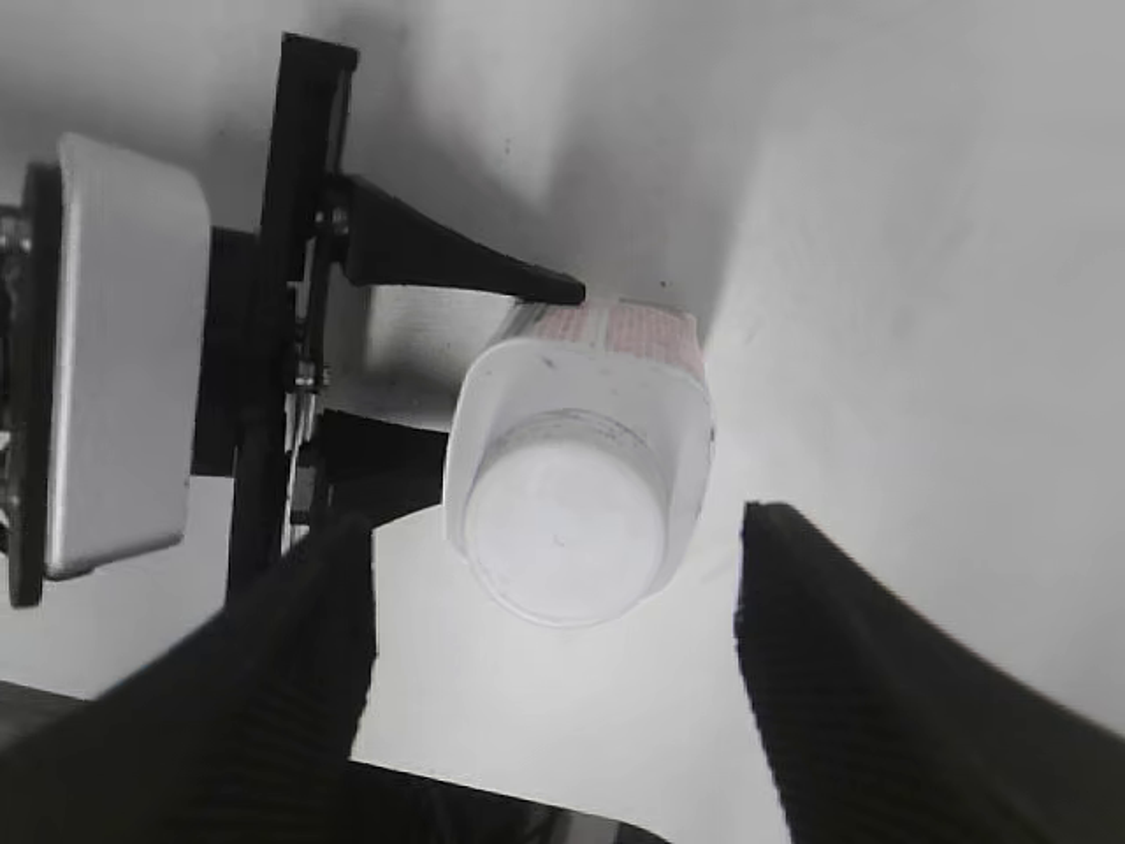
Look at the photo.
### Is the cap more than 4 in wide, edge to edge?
no

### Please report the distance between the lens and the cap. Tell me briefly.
Maybe 6.3 in.

